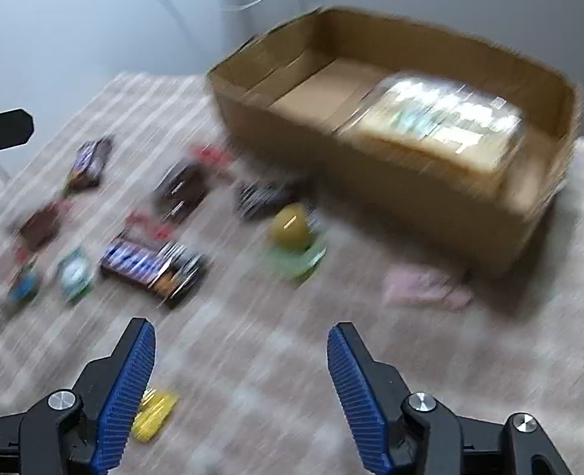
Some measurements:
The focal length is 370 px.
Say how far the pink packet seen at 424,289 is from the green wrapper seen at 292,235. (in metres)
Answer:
approx. 0.09 metres
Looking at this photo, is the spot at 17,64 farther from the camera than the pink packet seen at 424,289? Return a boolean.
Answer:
true
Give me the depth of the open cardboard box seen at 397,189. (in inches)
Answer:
approx. 8 inches
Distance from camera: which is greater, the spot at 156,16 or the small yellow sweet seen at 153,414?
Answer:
the spot at 156,16
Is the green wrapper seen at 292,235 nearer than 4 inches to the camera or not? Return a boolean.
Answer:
false
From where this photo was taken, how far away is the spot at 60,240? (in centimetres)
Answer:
approx. 28 centimetres
